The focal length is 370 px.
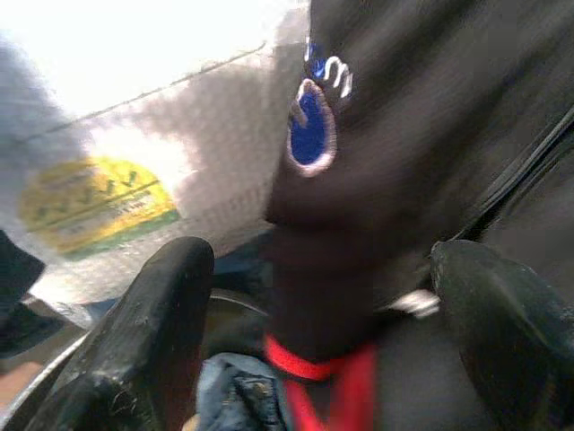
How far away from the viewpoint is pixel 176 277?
0.073 meters

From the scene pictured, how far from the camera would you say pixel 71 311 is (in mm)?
312

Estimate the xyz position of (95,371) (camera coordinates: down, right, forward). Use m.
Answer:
(0.024, -0.031, 0.055)

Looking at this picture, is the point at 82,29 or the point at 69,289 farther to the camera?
the point at 69,289

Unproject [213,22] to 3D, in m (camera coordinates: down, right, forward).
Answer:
(-0.100, -0.042, 0.185)

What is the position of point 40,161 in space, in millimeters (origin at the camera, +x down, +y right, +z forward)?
(-31, -139, 195)

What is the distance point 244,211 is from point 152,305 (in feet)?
0.785

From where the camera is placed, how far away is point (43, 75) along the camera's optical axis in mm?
169

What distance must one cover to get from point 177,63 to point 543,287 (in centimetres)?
19.1

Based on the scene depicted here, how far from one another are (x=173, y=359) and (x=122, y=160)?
0.592ft

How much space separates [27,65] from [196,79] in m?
0.079

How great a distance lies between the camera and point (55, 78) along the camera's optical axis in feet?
0.563

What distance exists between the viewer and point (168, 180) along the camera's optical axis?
242 millimetres

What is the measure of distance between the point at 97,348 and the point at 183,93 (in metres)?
0.175

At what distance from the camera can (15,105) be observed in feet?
0.563

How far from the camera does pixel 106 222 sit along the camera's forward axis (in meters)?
0.244

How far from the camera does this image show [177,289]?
7.0 centimetres

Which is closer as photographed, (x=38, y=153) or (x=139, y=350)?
(x=139, y=350)

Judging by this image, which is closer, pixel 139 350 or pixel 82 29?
pixel 139 350

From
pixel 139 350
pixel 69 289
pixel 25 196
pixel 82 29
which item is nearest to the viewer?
pixel 139 350

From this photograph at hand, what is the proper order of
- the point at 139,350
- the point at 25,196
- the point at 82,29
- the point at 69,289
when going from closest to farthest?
the point at 139,350 < the point at 82,29 < the point at 25,196 < the point at 69,289

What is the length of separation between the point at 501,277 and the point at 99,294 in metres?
0.316

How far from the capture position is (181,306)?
0.071 metres
